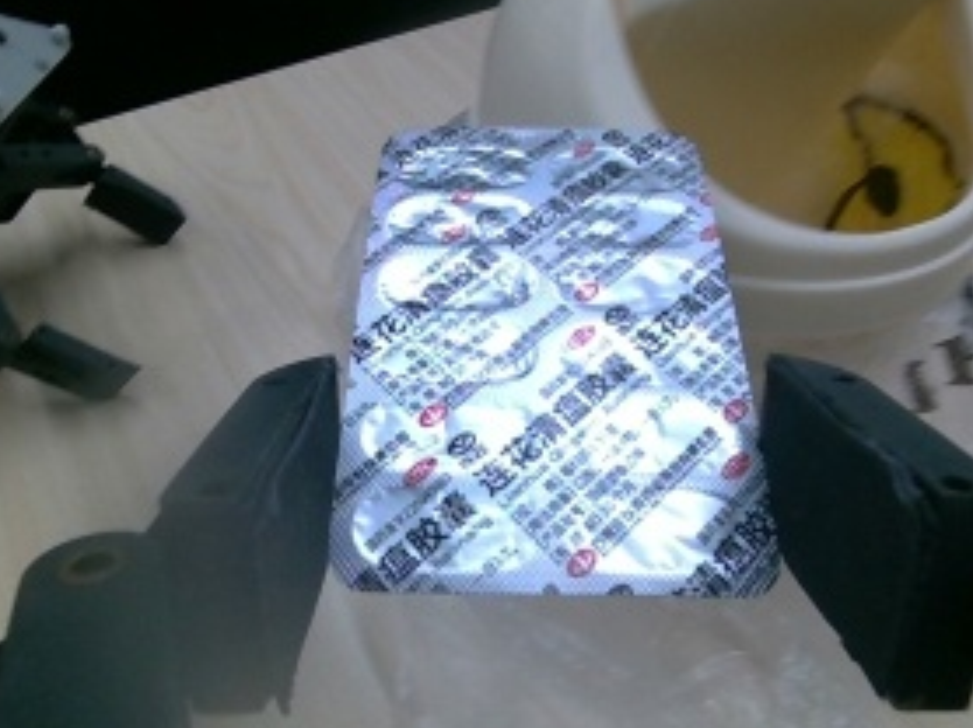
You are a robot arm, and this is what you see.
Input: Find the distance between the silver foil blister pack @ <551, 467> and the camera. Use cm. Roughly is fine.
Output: 9 cm
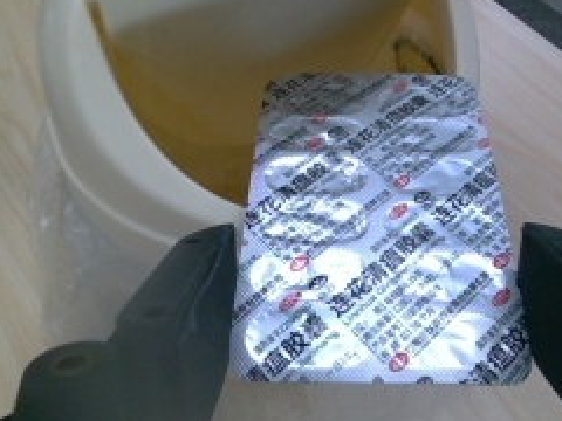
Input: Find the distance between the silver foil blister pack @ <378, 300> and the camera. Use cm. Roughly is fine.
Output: 9 cm
